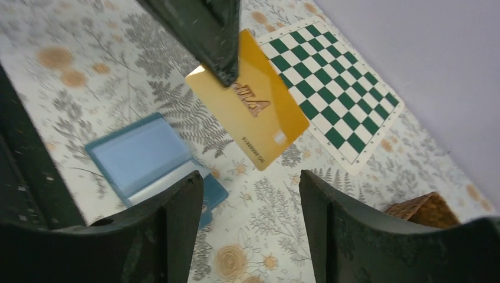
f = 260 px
Relative to the jaws, the side-to-side position of the tan-gold credit card at x=254, y=107 is 0.2 cm right.
Relative to the camera, the tan-gold credit card at x=254, y=107 sits at a depth of 17.7 cm.
